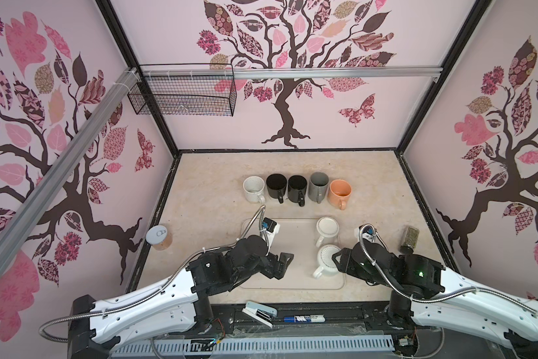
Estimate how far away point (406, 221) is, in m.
0.982
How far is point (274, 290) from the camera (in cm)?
81.1
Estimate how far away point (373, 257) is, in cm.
52.0
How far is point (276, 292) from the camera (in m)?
0.810
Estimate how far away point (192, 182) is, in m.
1.112
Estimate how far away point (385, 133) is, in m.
1.238
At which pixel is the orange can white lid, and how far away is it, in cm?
(158, 236), 87.8 cm
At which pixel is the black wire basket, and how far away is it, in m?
(181, 90), 0.974 m
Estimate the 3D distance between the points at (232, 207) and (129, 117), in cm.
50.7
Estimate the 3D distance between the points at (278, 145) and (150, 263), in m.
0.766
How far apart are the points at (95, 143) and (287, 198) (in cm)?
71.0
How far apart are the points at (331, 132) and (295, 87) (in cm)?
32.3
